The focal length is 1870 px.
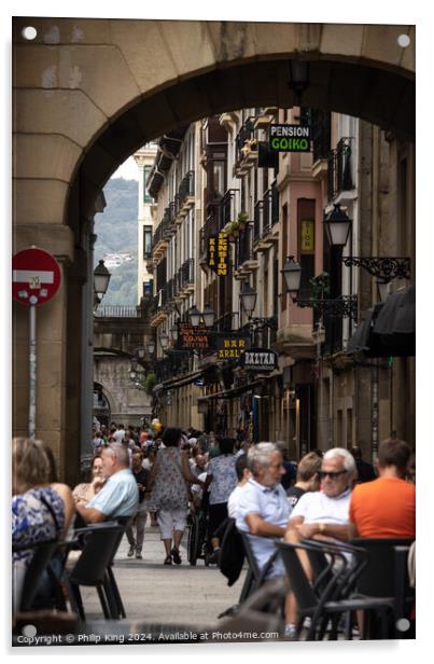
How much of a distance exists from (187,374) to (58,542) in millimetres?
52594

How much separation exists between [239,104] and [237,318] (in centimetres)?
3645

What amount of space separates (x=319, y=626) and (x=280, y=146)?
12409mm

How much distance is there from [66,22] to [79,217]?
19.1 ft

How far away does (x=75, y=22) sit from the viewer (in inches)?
552

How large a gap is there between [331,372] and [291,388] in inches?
260

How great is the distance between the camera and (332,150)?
34.9 m

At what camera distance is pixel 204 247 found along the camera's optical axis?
212ft

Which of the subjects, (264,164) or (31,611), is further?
(264,164)

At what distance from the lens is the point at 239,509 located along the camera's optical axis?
43.9ft

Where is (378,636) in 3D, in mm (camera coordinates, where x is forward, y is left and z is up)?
(12078, -1043, -1965)

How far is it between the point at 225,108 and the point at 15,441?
8.48 m

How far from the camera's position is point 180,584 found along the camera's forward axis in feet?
60.4

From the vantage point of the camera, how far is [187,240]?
7538 centimetres

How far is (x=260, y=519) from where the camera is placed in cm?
1325

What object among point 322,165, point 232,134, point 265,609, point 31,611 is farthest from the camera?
point 232,134

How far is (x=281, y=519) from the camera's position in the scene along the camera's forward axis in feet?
44.0

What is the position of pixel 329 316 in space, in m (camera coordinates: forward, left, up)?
(31.41, -1.88, 0.26)

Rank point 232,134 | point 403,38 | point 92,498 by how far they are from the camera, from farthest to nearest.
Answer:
1. point 232,134
2. point 92,498
3. point 403,38

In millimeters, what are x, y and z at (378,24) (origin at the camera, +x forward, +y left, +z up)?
(13836, -1195, 2275)

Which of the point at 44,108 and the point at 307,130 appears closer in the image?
the point at 44,108

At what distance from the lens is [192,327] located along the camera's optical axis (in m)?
49.9

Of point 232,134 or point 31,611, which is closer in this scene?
point 31,611
